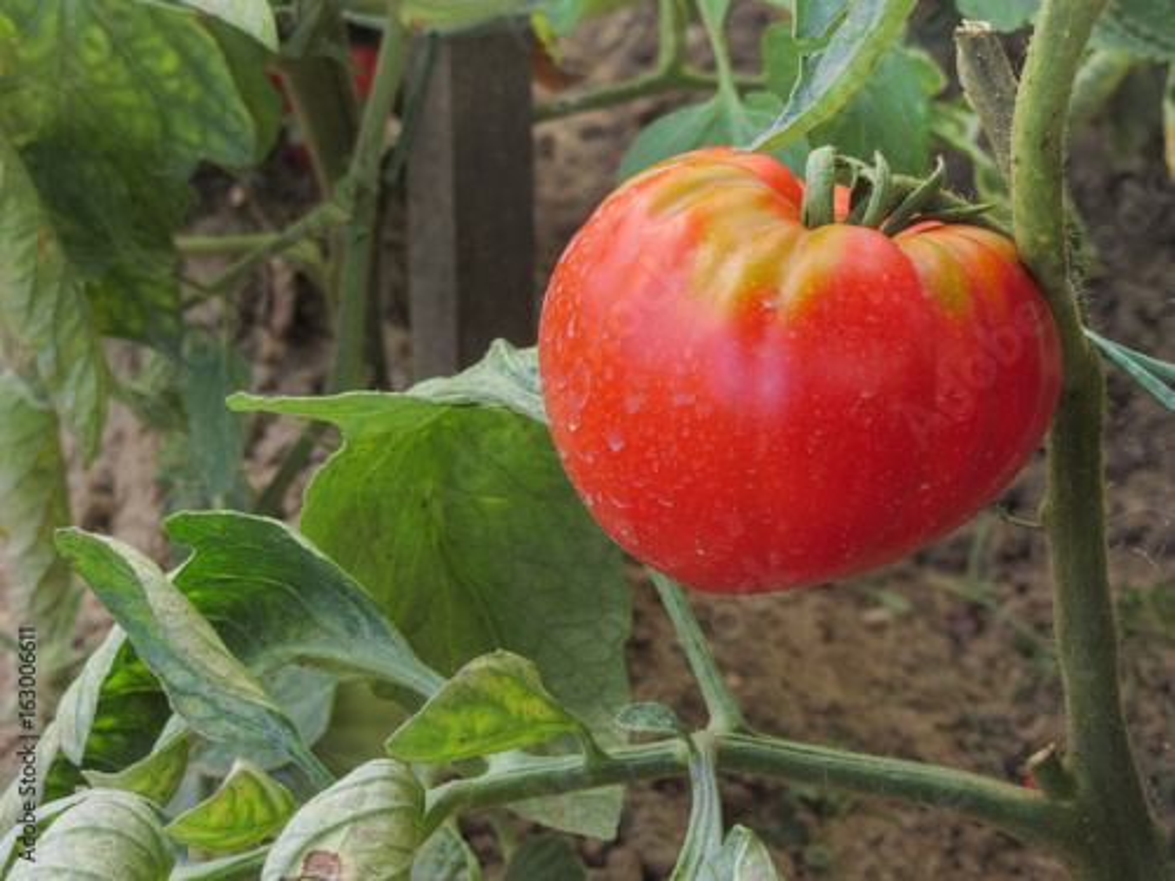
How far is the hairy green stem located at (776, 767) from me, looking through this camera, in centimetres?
41.1

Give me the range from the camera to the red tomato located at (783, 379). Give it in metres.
0.348

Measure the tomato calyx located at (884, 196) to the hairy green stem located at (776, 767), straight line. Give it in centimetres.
11.8

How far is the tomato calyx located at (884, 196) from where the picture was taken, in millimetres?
367

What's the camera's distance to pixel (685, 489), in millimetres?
358

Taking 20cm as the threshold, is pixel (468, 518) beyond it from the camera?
Yep.

